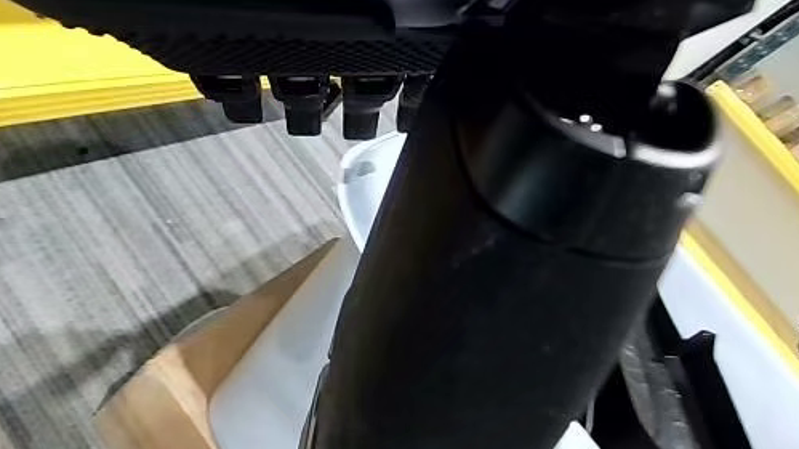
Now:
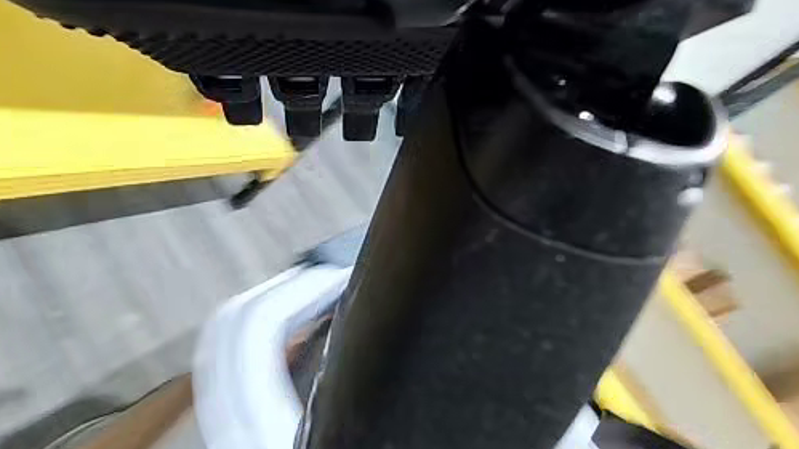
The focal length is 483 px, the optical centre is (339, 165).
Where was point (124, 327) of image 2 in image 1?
[229, 232]
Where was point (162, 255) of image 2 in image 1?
[253, 169]
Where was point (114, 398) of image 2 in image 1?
[231, 292]
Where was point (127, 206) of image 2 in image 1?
[215, 124]
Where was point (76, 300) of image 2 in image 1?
[184, 209]
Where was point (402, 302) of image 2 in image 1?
on the gripper
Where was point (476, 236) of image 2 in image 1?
on the gripper
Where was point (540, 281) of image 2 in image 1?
on the gripper
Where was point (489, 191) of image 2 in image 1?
on the gripper
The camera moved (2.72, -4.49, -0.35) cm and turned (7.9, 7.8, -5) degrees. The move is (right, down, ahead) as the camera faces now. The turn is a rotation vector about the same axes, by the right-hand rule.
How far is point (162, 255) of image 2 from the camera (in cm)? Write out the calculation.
In image 1: (253, 169)
Lens distortion: small
With the camera's turn undone = (253, 169) rotated by (-7.9, -7.8, 5) degrees = (179, 227)
Parallax in y = 227 − 255 = -28 px
Pixels from centre = 227 − 165 = 62 px
Depth = (focal length × move down − pixels from centre × move ahead) ÷ parallax = (483 × (-4.49) − 62 × (-0.35)) ÷ (-28) = (-2168.67 − (-21.7)) ÷ (-28) = -2146.97 ÷ (-28) = 76.7 cm
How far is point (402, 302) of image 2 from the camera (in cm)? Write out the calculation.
In image 1: it moves with the camera, so can't triangulate
Estimated depth ≈ 7.5 cm
